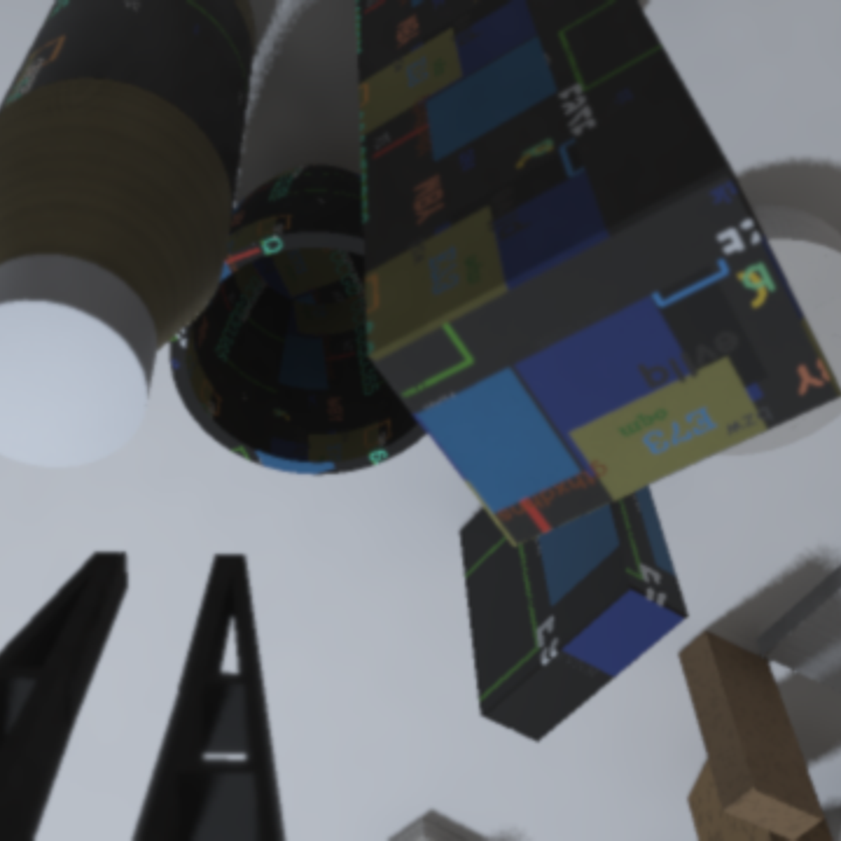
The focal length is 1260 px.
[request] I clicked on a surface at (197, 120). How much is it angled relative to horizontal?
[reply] about 90 degrees
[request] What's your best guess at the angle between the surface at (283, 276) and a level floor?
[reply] about 1 degree
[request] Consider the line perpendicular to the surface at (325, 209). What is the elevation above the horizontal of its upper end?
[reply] about 6 degrees
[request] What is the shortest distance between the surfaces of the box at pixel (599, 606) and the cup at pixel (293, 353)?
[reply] about 61mm
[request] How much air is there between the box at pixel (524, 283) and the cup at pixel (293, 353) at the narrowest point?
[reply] about 11mm
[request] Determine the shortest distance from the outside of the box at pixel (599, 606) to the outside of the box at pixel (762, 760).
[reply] about 77mm
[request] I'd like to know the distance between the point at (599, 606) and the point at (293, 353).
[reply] about 103mm
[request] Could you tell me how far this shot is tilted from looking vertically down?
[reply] about 37 degrees
